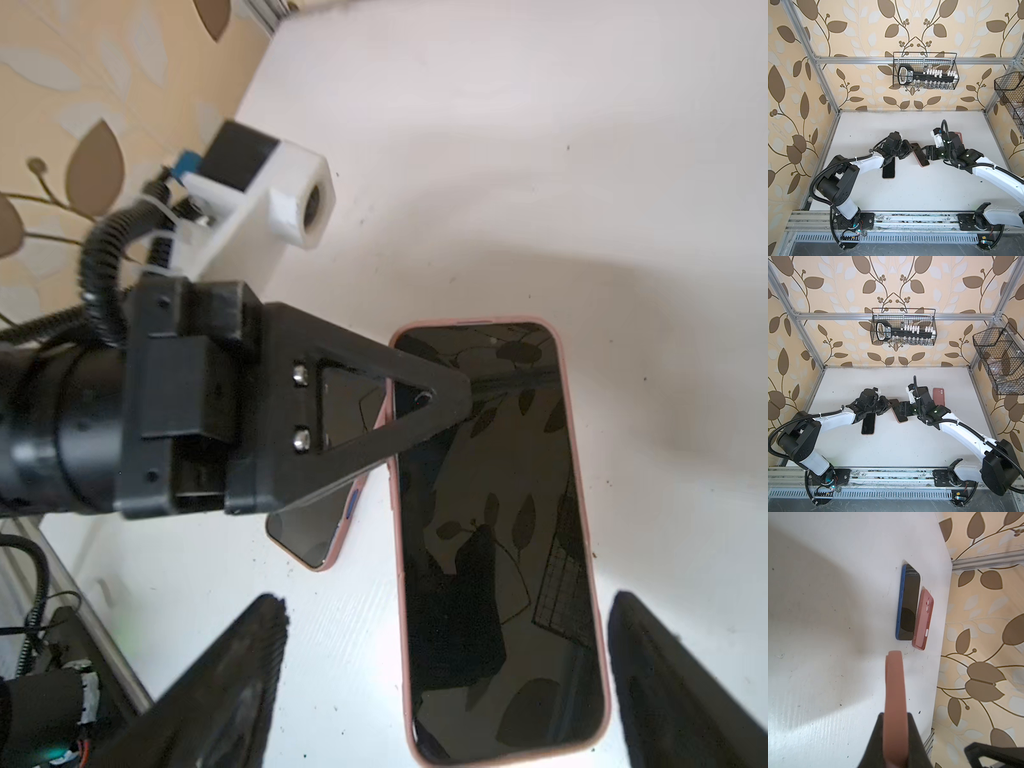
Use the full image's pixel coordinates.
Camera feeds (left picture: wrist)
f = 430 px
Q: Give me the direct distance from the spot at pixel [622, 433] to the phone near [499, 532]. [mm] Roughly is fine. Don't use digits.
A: one hundred twenty-four millimetres
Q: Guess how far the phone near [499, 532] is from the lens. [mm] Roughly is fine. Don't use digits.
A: one hundred fifty-seven millimetres
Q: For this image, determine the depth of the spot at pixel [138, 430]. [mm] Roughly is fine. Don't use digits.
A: one hundred twenty-five millimetres
